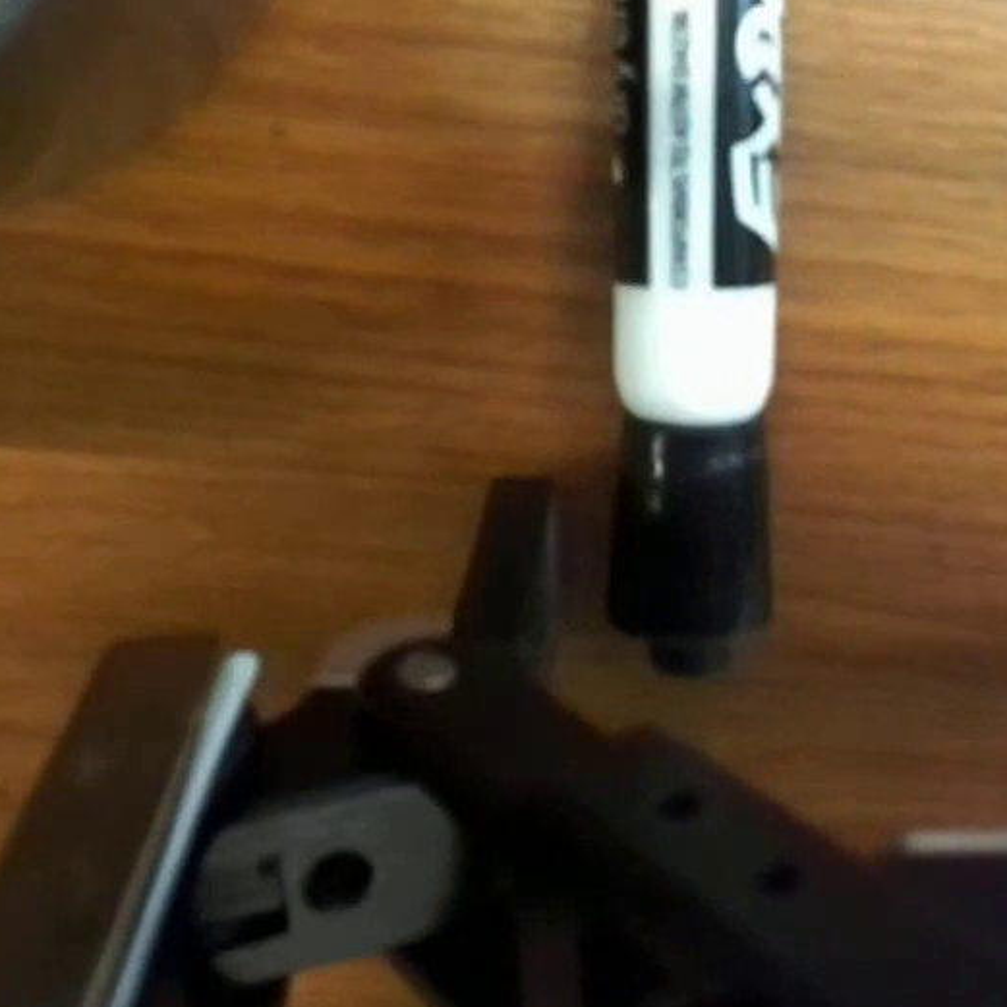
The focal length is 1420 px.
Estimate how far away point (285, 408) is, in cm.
16.9
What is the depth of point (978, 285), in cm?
17.3
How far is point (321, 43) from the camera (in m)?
0.163
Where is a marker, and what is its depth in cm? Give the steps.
Position in the image: (689, 62)
Edges: (618, 165), (776, 167)
Span in the image = √((776 - 618)² + (167 - 165)²) = 158 px
Physical span ≈ 1.7 cm
Distance = focal length · physical span / span in the image = 1420 · 1.7 / 158 = 15.3 cm
